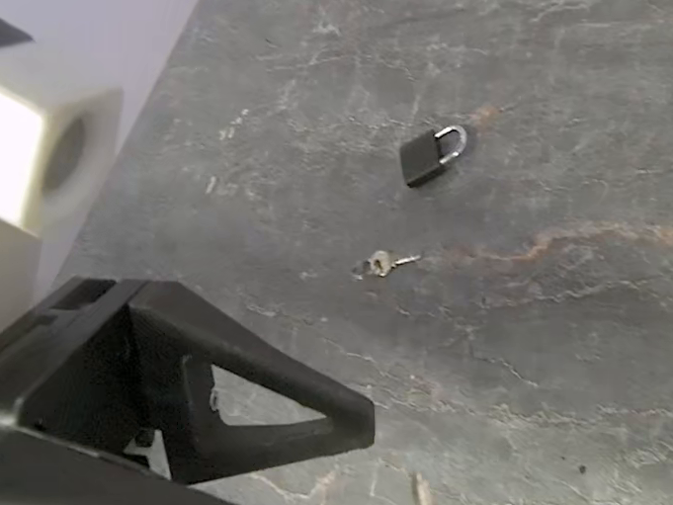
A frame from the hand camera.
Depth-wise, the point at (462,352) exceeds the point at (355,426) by 7.4 inches.
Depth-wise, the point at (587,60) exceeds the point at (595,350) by 3.1 inches.
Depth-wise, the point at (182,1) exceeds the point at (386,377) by 14.8 inches.
